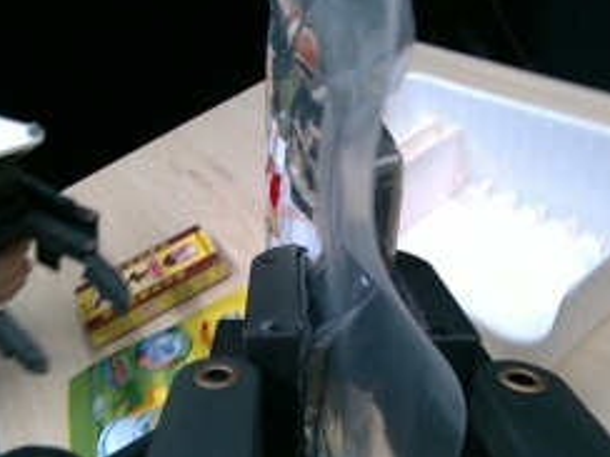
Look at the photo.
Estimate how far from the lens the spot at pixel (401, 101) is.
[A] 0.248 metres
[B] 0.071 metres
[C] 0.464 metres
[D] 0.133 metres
[C]
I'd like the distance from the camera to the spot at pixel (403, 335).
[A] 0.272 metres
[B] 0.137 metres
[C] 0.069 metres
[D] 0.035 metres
[C]
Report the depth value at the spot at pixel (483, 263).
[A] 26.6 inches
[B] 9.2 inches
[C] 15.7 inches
[C]
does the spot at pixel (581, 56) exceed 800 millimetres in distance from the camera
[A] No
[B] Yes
[B]
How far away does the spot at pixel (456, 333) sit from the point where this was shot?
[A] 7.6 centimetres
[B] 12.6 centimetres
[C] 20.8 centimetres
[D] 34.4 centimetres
[A]
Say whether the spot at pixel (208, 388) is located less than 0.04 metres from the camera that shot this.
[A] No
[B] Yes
[A]
